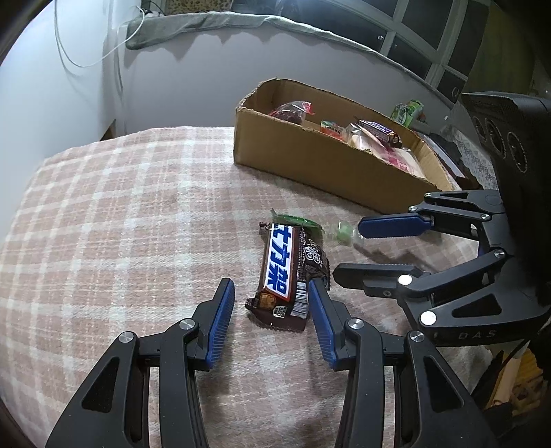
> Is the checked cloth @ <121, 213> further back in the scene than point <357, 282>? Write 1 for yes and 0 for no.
1
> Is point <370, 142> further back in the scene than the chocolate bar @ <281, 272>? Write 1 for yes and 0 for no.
1
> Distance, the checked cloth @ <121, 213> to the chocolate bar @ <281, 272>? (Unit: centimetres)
Approx. 14.7 cm.
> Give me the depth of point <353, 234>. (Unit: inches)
Approx. 7.5 in.
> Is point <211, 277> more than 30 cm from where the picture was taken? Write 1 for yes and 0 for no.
0
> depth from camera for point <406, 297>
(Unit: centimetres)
Approx. 8.8 cm.
